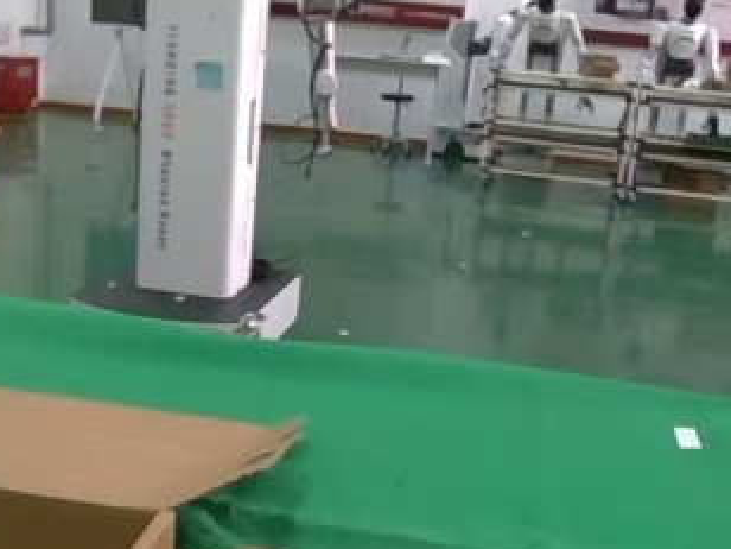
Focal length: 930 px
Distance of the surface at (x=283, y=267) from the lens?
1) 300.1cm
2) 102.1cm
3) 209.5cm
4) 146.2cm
1)
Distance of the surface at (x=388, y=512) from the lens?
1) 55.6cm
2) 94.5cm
1)
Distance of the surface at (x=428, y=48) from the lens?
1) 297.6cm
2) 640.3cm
2)
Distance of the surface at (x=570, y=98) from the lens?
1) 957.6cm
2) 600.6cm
2)
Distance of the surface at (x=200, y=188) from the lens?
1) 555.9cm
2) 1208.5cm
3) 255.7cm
3)
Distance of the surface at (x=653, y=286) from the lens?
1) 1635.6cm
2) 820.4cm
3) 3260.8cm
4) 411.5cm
4)
